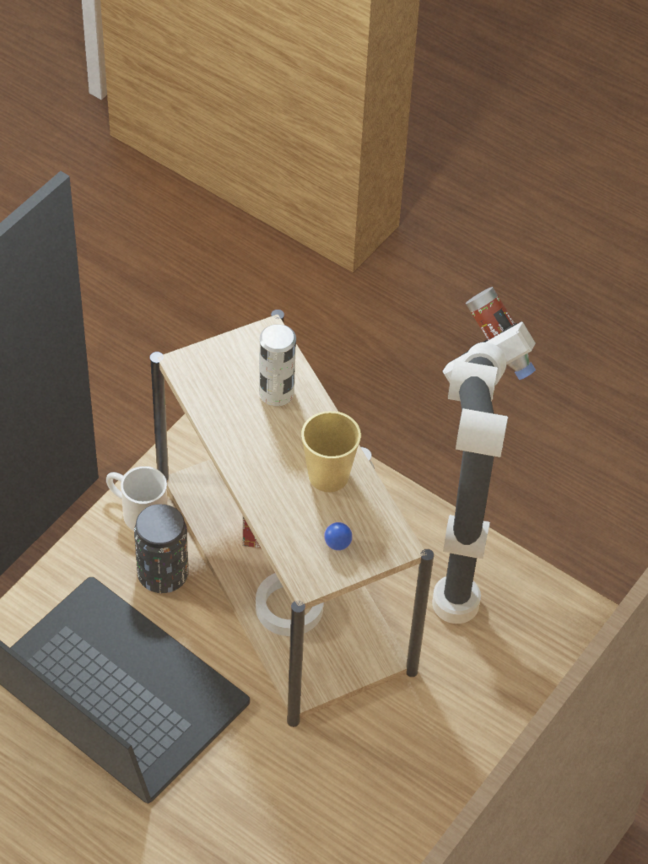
Query: depth from camera for the jar seen at (161, 548)
In m, please.
Result: 3.08 m
Query: Along the viewing direction, how far away is point (428, 327)? In m, please.
Result: 4.34 m
Query: Checking: how far is point (401, 94) from my camera right now? In m, please.
Result: 4.15 m
